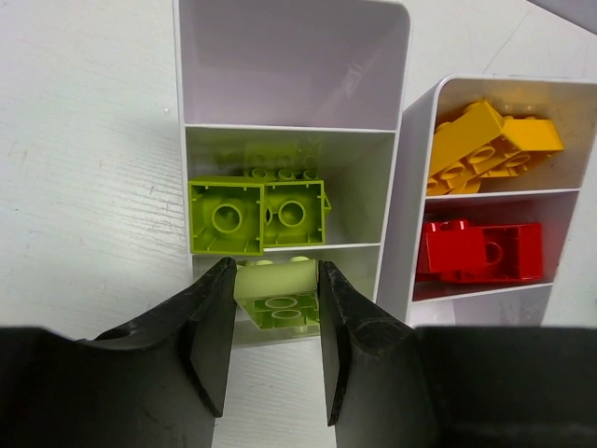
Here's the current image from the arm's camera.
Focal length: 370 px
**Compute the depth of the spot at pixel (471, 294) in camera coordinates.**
Roughly 193 millimetres.

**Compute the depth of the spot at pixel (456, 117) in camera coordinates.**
Roughly 189 millimetres.

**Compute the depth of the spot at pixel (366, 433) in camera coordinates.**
Roughly 67 millimetres.

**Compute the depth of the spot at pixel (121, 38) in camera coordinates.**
Roughly 252 millimetres.

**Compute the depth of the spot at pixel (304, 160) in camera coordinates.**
Roughly 195 millimetres.

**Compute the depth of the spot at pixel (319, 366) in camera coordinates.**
Roughly 263 millimetres.

